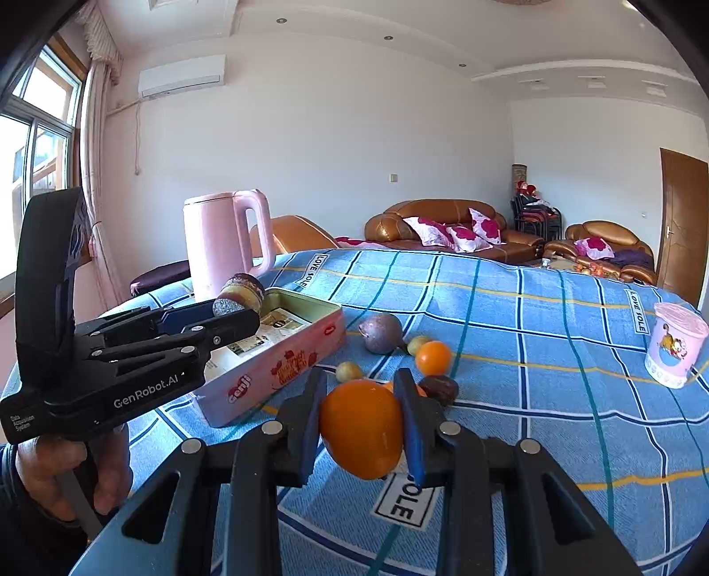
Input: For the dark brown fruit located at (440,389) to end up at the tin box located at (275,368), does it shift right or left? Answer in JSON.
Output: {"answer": "left"}
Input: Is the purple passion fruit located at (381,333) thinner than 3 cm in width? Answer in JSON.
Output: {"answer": false}
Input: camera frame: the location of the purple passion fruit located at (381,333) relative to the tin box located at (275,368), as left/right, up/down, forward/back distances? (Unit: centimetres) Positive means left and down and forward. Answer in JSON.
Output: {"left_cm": -10.6, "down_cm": -3.1, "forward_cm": 4.0}
